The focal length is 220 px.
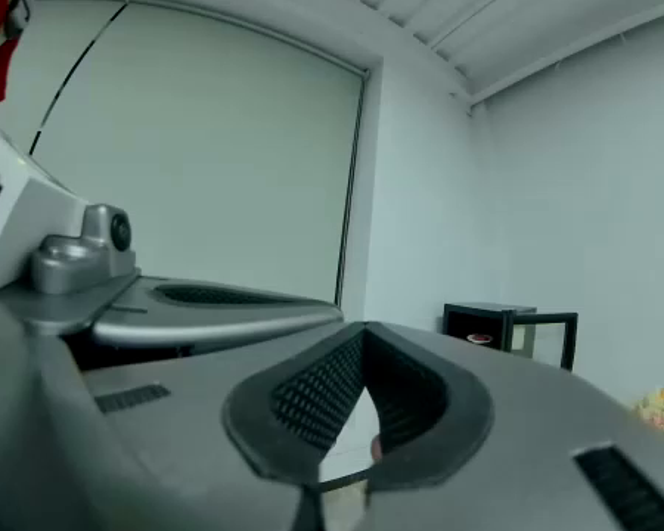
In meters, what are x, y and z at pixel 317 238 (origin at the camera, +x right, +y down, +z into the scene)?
(-0.074, -0.139, 1.151)

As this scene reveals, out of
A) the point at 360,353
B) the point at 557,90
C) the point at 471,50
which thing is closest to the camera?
the point at 360,353

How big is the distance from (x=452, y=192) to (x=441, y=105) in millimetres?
698

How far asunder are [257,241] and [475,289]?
4.576 ft

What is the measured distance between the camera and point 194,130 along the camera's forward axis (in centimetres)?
88.6

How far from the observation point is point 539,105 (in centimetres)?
86.7

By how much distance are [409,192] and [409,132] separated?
0.39 m

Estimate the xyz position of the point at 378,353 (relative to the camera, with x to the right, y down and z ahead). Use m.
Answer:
(0.020, 0.040, 0.099)

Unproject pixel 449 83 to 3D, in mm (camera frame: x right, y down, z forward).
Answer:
(864, -1369, 1165)

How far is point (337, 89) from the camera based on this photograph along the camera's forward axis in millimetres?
1117

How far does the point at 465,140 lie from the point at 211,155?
67.23 inches

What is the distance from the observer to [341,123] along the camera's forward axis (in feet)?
3.76

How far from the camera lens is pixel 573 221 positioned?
2.688ft

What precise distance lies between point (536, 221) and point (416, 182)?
33.79 inches

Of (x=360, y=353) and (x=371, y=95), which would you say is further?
(x=371, y=95)

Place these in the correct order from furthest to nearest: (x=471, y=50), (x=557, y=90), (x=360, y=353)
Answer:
(x=471, y=50), (x=557, y=90), (x=360, y=353)

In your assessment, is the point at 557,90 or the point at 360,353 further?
the point at 557,90

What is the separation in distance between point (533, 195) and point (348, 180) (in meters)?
1.23

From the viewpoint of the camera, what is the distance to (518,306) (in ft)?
3.77

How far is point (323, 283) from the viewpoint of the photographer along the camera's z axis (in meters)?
1.17

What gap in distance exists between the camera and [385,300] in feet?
3.48

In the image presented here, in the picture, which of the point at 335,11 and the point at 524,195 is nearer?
the point at 335,11

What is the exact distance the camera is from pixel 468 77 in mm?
1191
